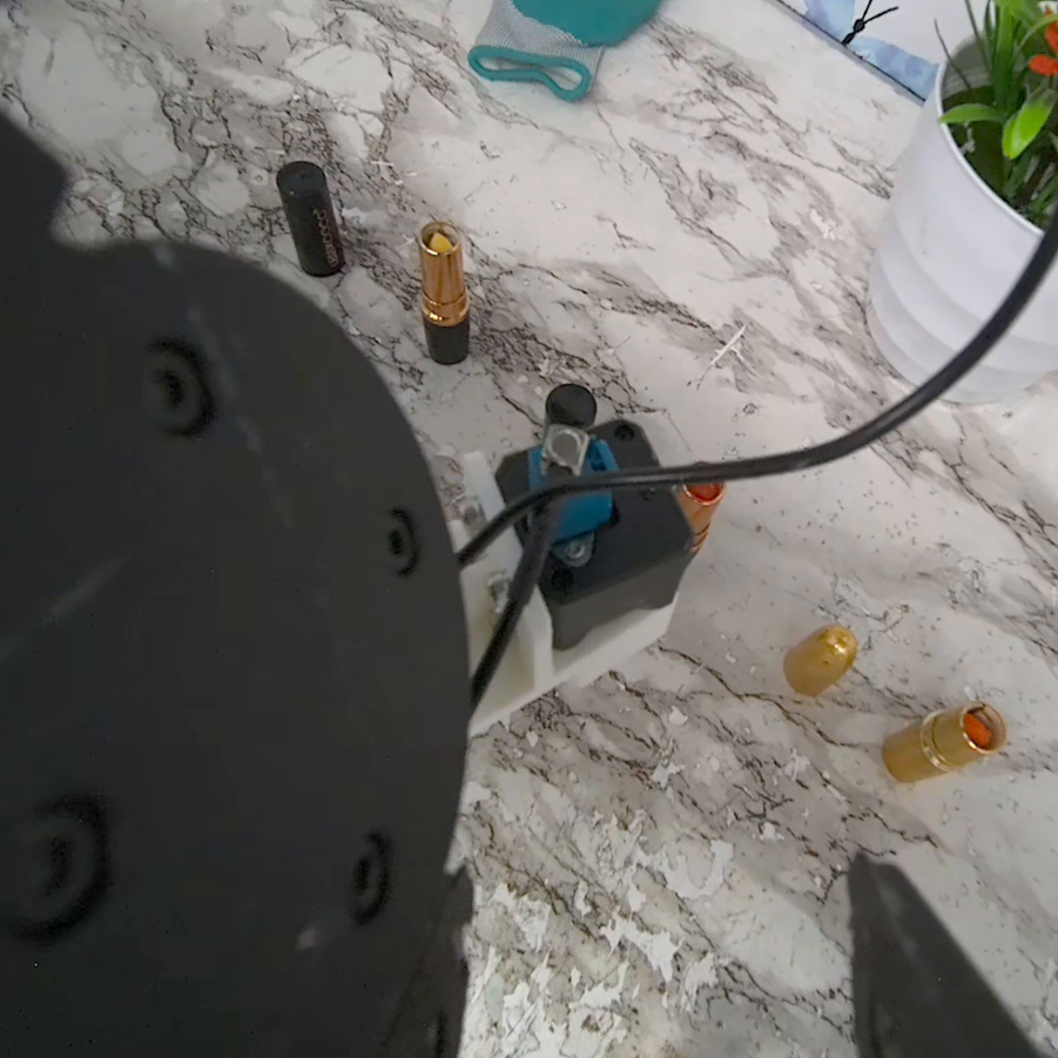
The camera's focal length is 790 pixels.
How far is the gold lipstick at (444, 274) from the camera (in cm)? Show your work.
Physical size: about 5.9 cm
Edges: (443, 222), (446, 363)
Size in the image = sqrt((446 - 443)^2 + (363 - 222)^2) = 141 px
Depth = focal length * physical size / size in the image = 790 * 5.9 / 141 = 33.1 cm
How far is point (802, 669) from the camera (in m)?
0.299
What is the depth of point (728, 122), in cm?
45.8
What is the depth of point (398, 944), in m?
0.065
